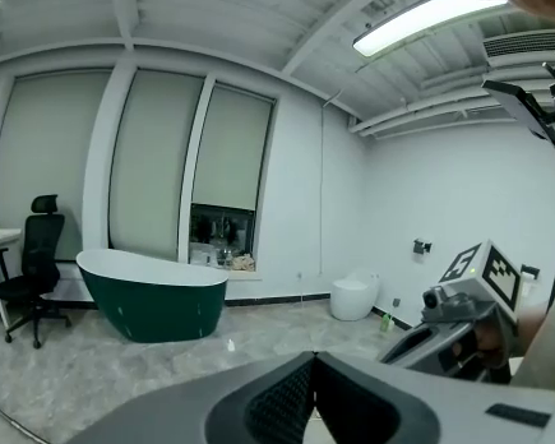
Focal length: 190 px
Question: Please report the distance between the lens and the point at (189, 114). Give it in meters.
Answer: 2.03 m.

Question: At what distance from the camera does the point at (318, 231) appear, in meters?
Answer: 2.53 m.

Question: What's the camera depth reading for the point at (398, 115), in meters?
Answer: 1.91 m.

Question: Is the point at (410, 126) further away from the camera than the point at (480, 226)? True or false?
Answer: True.

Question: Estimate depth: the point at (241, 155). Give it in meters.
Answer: 2.30 m.

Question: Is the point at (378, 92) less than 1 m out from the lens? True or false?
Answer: False.

